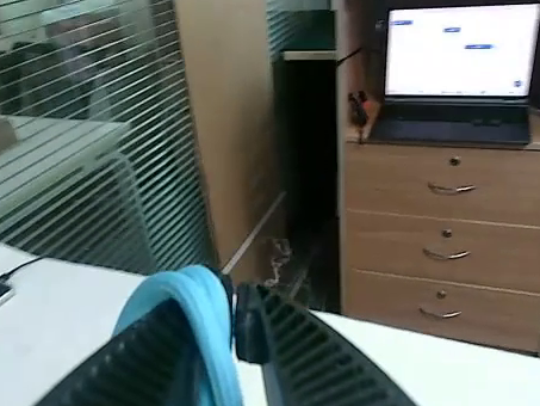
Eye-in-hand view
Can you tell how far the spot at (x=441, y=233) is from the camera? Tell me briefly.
Its depth is about 132.4 cm.
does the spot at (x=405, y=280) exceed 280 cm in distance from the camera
No
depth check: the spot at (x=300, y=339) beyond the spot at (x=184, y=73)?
No
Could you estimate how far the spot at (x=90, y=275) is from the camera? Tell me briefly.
67.0 cm from the camera.
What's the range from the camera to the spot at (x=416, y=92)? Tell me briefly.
About 138.3 cm from the camera.
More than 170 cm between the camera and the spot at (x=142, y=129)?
No
